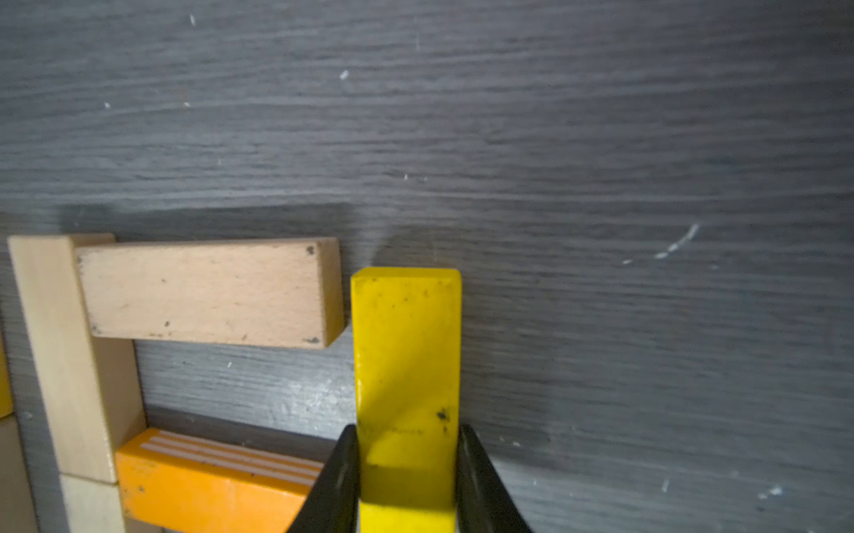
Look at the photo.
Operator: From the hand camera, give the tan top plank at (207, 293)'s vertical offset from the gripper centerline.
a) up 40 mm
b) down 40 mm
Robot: a
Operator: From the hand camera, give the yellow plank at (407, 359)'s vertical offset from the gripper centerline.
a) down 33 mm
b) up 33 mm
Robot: b
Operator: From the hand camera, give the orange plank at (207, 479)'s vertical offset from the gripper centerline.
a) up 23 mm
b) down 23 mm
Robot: b
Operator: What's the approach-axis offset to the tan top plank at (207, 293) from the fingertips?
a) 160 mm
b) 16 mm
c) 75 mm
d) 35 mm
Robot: b
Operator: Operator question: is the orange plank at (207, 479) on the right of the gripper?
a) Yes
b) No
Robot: b
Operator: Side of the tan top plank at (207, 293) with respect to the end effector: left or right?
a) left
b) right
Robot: a
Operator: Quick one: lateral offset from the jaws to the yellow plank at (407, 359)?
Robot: left 2 mm
